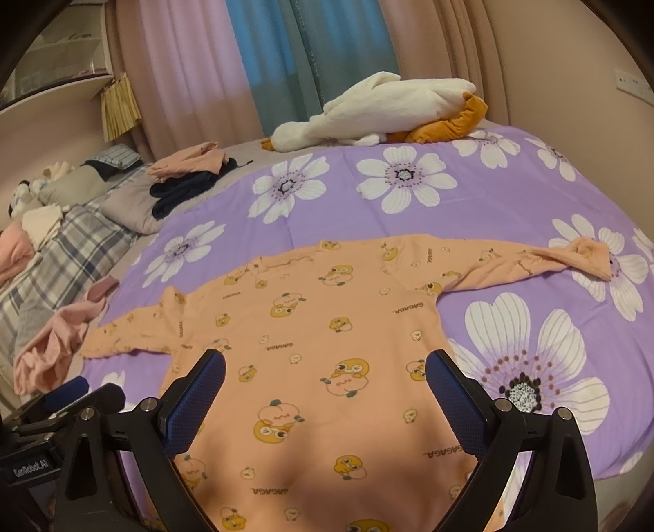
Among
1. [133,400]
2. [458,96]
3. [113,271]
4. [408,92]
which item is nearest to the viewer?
[133,400]

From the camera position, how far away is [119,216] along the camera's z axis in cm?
72.3

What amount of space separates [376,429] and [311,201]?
0.479m

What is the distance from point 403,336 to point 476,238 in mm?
224

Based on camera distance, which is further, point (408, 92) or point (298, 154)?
point (298, 154)

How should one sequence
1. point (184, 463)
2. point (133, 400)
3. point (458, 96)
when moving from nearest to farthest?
point (184, 463) < point (133, 400) < point (458, 96)

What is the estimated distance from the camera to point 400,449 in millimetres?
166

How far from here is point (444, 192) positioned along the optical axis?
0.467 meters

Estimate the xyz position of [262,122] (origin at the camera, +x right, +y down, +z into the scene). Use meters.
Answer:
(-0.376, -0.928, 1.235)

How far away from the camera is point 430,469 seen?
0.145 meters

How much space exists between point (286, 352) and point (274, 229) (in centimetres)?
32.0

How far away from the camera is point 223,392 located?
24.4 centimetres

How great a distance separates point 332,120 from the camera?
67.4cm

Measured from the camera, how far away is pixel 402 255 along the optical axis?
0.354m

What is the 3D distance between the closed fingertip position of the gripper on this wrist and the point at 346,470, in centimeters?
12.2

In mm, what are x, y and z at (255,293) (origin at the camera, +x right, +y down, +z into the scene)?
(-107, 19, 371)

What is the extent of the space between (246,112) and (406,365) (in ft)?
5.046

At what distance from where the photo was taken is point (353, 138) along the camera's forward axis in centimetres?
71.9

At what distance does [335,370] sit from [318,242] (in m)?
0.251

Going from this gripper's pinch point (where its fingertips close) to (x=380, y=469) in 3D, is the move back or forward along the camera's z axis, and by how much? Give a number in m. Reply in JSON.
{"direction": "forward", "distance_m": 0.027}

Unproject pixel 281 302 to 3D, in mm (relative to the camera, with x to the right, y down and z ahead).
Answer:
(-61, 29, 340)

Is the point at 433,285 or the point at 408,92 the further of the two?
the point at 408,92

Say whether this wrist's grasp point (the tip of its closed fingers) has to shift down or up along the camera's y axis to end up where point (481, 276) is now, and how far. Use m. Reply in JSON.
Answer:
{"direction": "up", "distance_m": 0.043}

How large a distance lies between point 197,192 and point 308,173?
39.9 centimetres

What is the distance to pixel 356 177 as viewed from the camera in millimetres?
556

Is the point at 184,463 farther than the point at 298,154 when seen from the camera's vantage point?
No

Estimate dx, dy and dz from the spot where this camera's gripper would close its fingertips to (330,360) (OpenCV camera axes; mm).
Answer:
(3, 46, 125)
